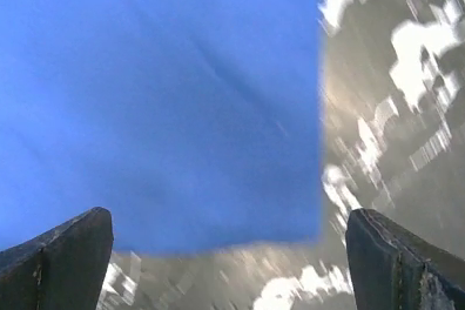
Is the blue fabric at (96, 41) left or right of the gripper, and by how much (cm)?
6.5 cm to the left.
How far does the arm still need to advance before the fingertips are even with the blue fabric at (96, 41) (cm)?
Around 10.6 cm.
